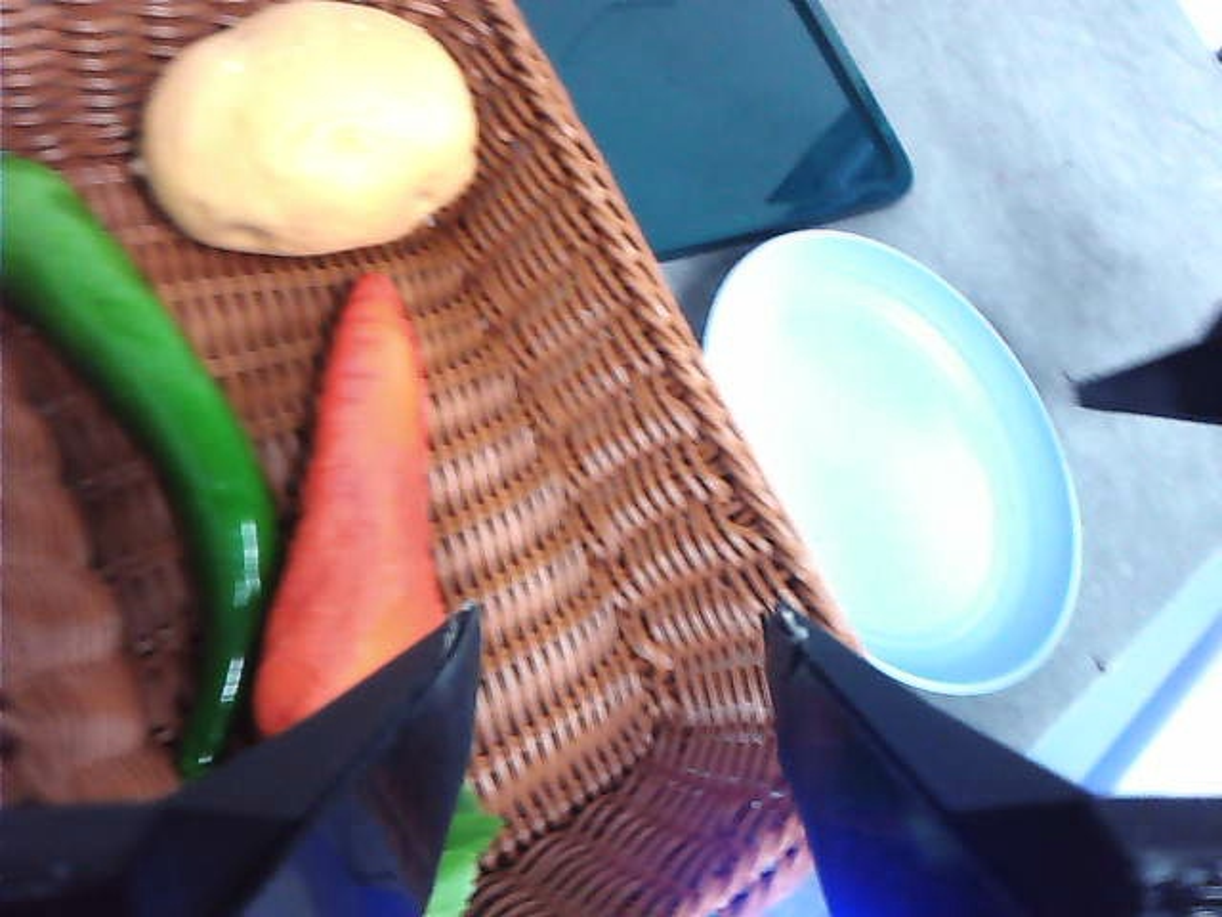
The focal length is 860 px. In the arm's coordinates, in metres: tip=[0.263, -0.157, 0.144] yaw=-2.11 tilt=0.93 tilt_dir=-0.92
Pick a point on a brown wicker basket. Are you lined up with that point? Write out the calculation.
Brown wicker basket: at (575, 518)
Spot straight below the gripper: (413, 758)
Offset right in the picture ≈ 0.042 m
Offset up in the picture ≈ 0.075 m
Picture right, in the arm's axes = (cos(yaw), sin(yaw)) = (cos(-2.11), sin(-2.11)) = (-0.513, -0.858)
Picture up, in the arm's axes = (-sin(yaw), cos(yaw)) = (0.858, -0.513)
Move = offset right · picture right + offset up · picture up = 0.042 · (-0.513, -0.858) + 0.075 · (0.858, -0.513) = (0.043, -0.075) m
Target = tip + move = (0.263, -0.157) + (0.043, -0.075) = (0.306, -0.232) m
Distance to move = √(0.043² + (-0.075)²) = 0.086 m
Lined up (within 0.02 m)? 0.086 ≥ 0.02, so no
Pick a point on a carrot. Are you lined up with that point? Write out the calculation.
Carrot: at (354, 537)
Spot straight below the gripper: (413, 758)
Offset right in the picture ≈ -0.029 m
Offset up in the picture ≈ 0.046 m
Picture right, in the arm's axes = (cos(yaw), sin(yaw)) = (cos(-2.11), sin(-2.11)) = (-0.513, -0.858)
Picture up, in the arm's axes = (-sin(yaw), cos(yaw)) = (0.858, -0.513)
Move = offset right · picture right + offset up · picture up = -0.029 · (-0.513, -0.858) + 0.046 · (0.858, -0.513) = (0.054, 0.001) m
Target = tip + move = (0.263, -0.157) + (0.054, 0.001) = (0.317, -0.156) m
Distance to move = √(0.054² + 0.001²) = 0.054 m
Lined up (within 0.02 m)? 0.054 ≥ 0.02, so no
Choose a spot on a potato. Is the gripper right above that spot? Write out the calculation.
Potato: at (310, 125)
Spot straight below the gripper: (413, 758)
Offset right in the picture ≈ -0.059 m
Offset up in the picture ≈ 0.141 m
Picture right, in the arm's axes = (cos(yaw), sin(yaw)) = (cos(-2.11), sin(-2.11)) = (-0.513, -0.858)
Picture up, in the arm's axes = (-sin(yaw), cos(yaw)) = (0.858, -0.513)
Move = offset right · picture right + offset up · picture up = -0.059 · (-0.513, -0.858) + 0.141 · (0.858, -0.513) = (0.151, -0.022) m
Target = tip + move = (0.263, -0.157) + (0.151, -0.022) = (0.414, -0.179) m
Distance to move = √(0.151² + (-0.022)²) = 0.153 m
Lined up (within 0.02 m)? 0.153 ≥ 0.02, so no
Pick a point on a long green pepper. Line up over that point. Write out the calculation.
Long green pepper: at (163, 409)
Spot straight below the gripper: (413, 758)
Offset right in the picture ≈ -0.077 m
Offset up in the picture ≈ 0.070 m
Picture right, in the arm's axes = (cos(yaw), sin(yaw)) = (cos(-2.11), sin(-2.11)) = (-0.513, -0.858)
Picture up, in the arm's axes = (-sin(yaw), cos(yaw)) = (0.858, -0.513)
Move = offset right · picture right + offset up · picture up = -0.077 · (-0.513, -0.858) + 0.070 · (0.858, -0.513) = (0.100, 0.030) m
Target = tip + move = (0.263, -0.157) + (0.100, 0.030) = (0.363, -0.127) m
Distance to move = √(0.100² + 0.030²) = 0.104 m
Lined up before the move (within 0.02 m)? 0.104 ≥ 0.02, so no
